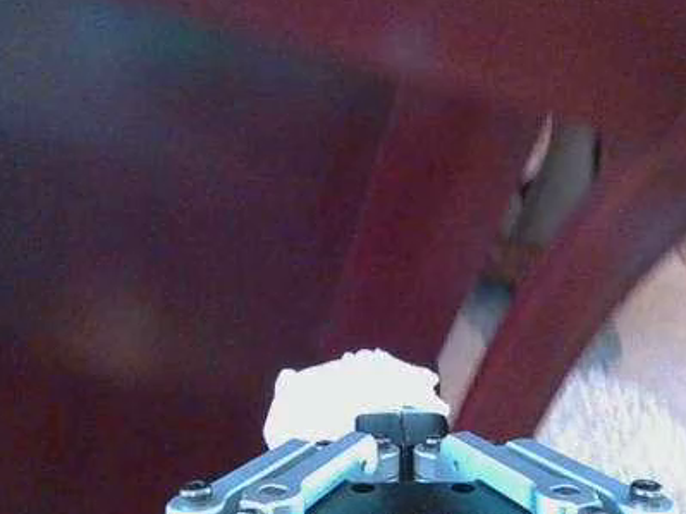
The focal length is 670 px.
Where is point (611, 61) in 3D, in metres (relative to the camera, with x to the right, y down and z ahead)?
(0.129, -0.094, 0.319)

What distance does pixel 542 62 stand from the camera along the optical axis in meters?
0.320

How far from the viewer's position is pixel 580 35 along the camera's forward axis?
12.33 inches

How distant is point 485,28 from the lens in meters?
0.312

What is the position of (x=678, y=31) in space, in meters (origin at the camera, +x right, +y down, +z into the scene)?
(0.157, -0.105, 0.310)

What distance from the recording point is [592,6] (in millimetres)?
305

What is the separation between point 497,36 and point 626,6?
0.059 m

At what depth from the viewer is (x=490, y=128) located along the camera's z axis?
631 millimetres

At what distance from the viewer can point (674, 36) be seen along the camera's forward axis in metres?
0.311

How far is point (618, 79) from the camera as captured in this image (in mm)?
324

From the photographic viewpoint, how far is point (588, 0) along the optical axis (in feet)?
0.995

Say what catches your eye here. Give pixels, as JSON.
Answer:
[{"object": "crumpled white paper scrap", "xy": [344, 391]}]
